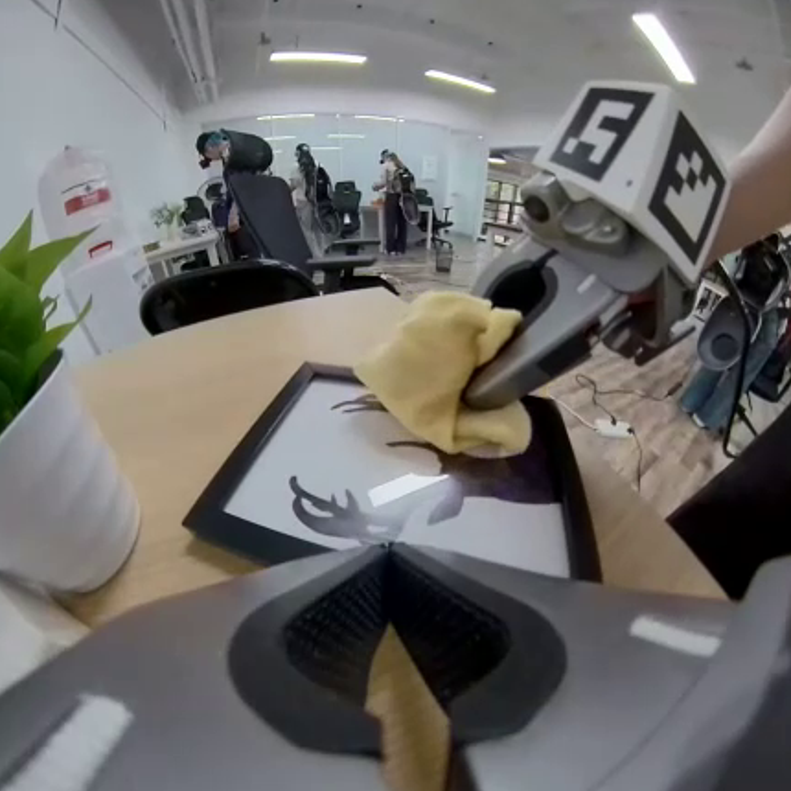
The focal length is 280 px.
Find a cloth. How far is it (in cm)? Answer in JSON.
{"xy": [444, 372], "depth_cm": 14.5}
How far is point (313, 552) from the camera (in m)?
0.11
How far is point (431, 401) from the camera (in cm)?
14.9
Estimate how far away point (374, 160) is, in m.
3.46
